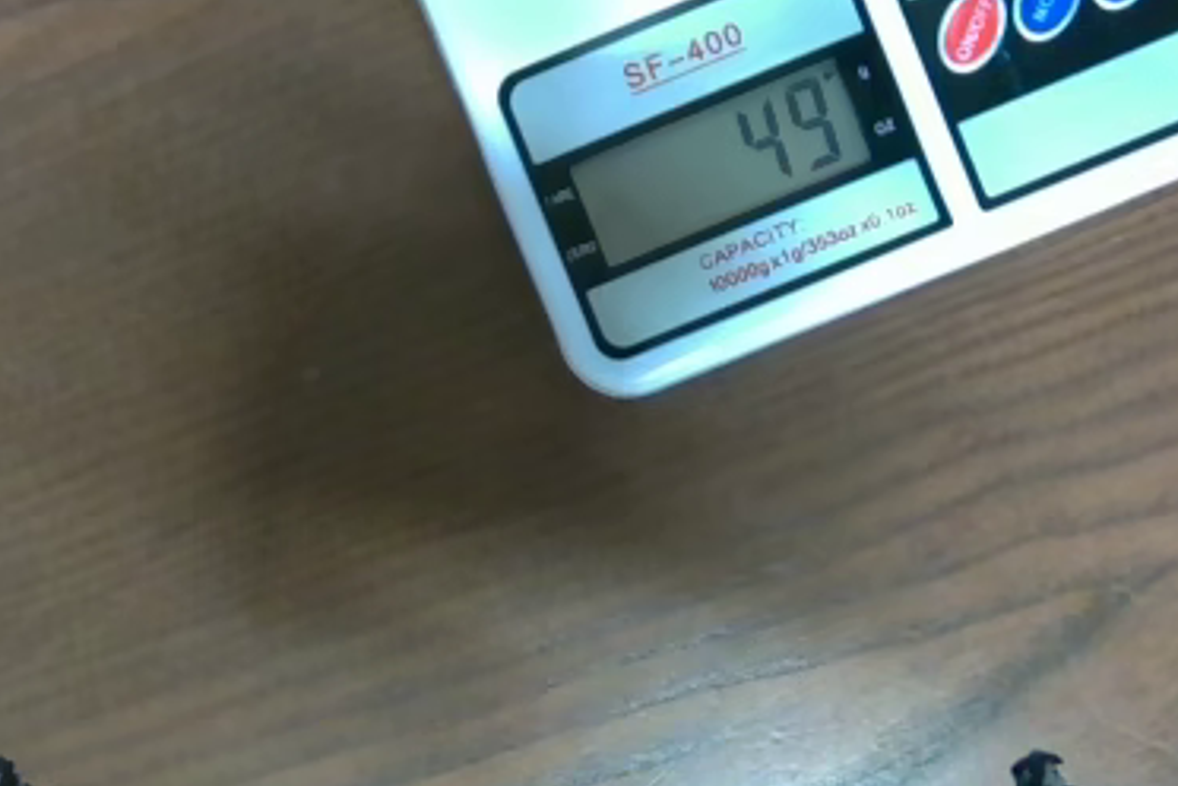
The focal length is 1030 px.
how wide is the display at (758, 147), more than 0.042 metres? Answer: No.
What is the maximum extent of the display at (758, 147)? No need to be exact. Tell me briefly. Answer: It's 0.05 metres long.
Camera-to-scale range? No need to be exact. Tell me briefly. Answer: Approximately 0.18 metres.
